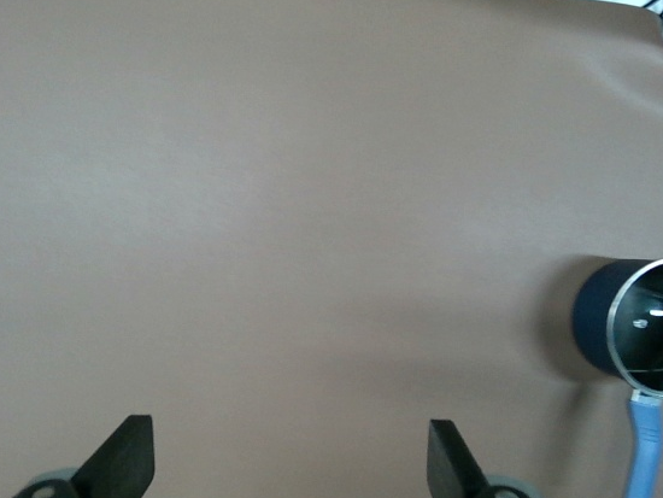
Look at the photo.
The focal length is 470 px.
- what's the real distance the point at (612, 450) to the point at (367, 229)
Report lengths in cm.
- They're about 46.2 cm apart.
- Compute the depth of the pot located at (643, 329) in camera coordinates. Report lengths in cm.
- I'd estimate 59.2 cm.
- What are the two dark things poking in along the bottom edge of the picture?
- They are the fingers of a gripper.
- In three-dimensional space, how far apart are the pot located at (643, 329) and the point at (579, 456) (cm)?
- Just about 19.7 cm.
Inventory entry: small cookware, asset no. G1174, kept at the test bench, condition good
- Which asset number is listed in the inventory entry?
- G1174
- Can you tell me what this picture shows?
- A mostly bare beige surface is seen from above, with two dark gripper fingers at the bottom edge and a dark blue pot with a lighter blue handle partly in view on the right.
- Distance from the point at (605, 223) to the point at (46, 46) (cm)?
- Close to 75.8 cm.
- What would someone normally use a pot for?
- It is normally used for heating or cooking food and liquids.
